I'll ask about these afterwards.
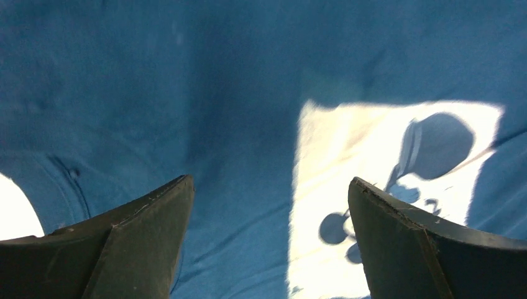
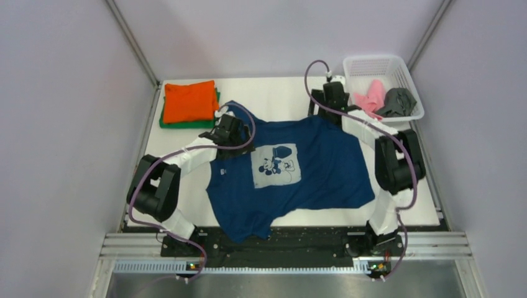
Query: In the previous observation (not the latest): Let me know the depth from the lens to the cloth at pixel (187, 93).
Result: 15.8 cm.
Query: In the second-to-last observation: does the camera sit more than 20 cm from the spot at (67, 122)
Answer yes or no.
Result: No.
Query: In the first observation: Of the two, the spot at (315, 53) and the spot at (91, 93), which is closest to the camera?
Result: The spot at (91, 93).
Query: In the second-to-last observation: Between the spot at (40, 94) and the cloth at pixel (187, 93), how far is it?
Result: 7.4 cm.
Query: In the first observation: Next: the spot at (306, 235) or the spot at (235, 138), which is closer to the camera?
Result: The spot at (235, 138).
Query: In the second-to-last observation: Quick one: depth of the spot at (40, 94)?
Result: 13.8 cm.
